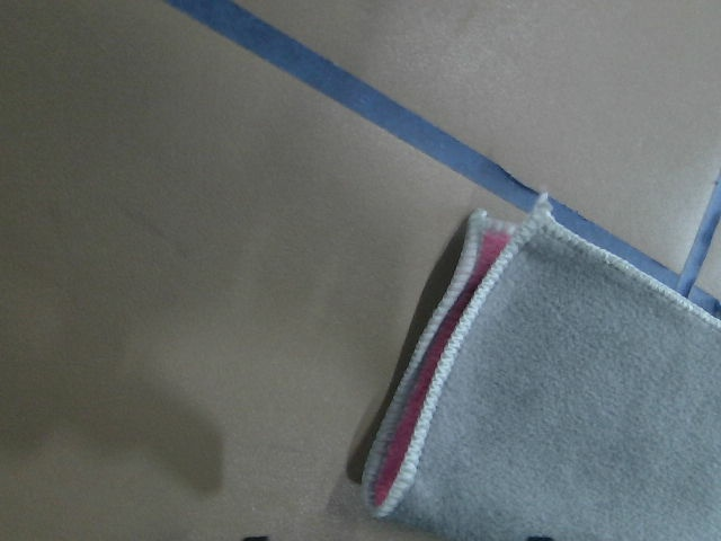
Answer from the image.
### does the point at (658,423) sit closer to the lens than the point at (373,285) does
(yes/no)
No

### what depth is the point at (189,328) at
About 16.0 cm

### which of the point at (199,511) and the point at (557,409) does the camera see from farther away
The point at (557,409)

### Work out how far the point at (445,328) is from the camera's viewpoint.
About 18.8 cm

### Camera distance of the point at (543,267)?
About 19.8 cm

